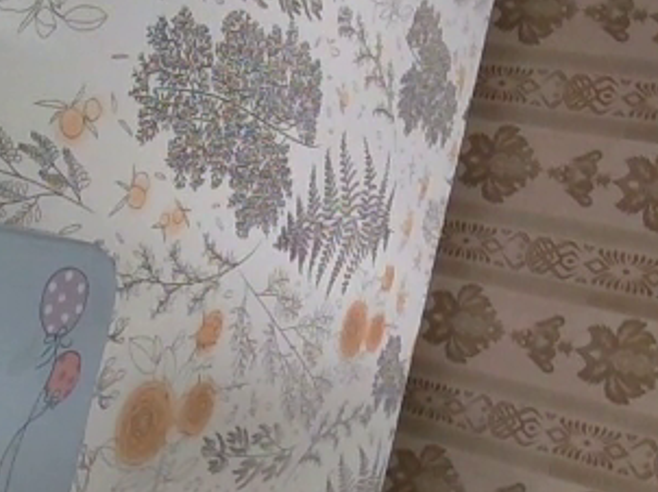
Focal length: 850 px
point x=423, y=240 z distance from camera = 66.0 centimetres
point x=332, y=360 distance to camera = 54.7 centimetres
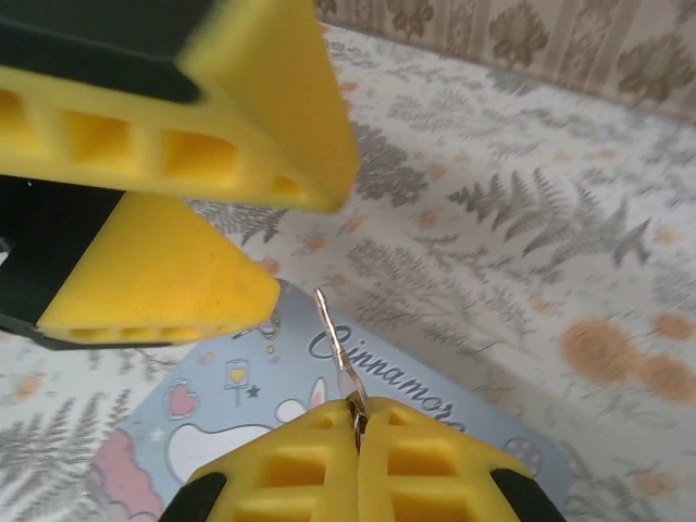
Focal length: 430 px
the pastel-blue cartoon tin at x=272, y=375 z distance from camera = 20.1 centimetres
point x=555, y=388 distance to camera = 26.2 centimetres
